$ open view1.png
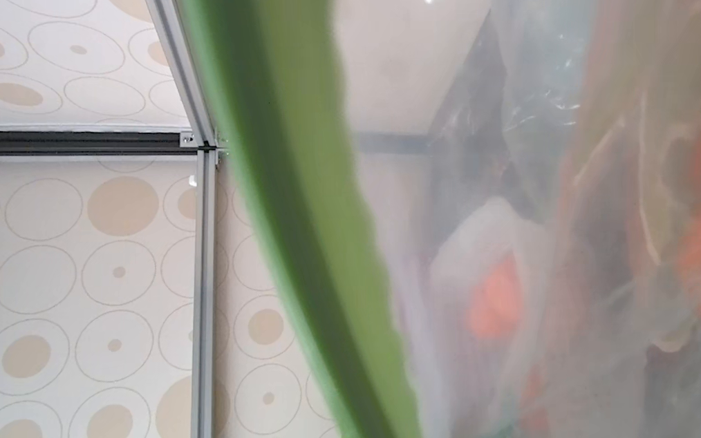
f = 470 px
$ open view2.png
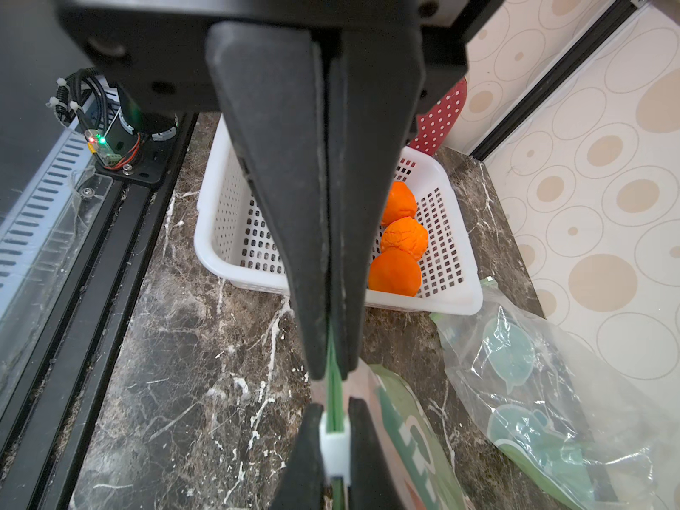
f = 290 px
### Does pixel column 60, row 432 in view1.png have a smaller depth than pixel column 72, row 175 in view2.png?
no

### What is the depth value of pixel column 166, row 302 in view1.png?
33.8 inches

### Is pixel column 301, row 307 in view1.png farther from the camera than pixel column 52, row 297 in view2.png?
no

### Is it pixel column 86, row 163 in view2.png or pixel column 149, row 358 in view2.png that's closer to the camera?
pixel column 149, row 358 in view2.png

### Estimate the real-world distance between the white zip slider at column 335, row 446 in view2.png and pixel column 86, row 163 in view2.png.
17.2 inches

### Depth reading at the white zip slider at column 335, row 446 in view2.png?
2.8 inches

